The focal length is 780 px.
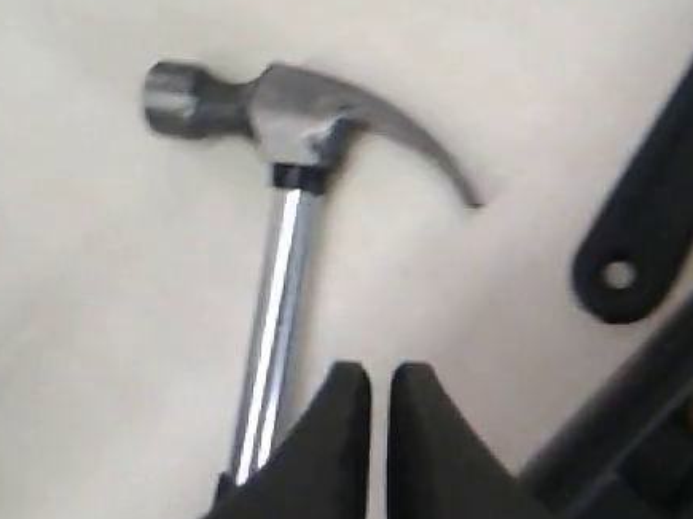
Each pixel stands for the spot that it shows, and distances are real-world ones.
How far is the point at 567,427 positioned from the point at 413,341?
0.152ft

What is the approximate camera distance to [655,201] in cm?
20.5

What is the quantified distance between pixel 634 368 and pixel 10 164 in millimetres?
189

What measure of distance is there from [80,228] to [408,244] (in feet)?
0.324

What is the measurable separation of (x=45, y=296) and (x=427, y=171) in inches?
4.73

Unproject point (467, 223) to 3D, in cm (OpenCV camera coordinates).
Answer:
(3.4, -1.0, 21.8)

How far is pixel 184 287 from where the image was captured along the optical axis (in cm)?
23.1

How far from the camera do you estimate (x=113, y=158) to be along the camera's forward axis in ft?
0.774

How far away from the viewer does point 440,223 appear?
0.219 meters

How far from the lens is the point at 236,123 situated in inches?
8.89

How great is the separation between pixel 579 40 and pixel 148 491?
176 millimetres

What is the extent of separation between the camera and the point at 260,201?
0.228 m

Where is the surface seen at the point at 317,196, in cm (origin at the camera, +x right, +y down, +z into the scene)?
(-0.8, -1.8, 22.4)

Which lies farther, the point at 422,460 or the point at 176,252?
the point at 176,252

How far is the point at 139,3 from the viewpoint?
0.236m

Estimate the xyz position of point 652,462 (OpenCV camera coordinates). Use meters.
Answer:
(0.076, 0.051, 0.199)

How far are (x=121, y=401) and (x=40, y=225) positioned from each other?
0.059m

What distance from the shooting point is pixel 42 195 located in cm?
24.0

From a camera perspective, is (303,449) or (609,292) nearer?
(303,449)

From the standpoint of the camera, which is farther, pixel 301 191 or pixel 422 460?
pixel 301 191

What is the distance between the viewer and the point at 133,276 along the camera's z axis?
23.4 cm
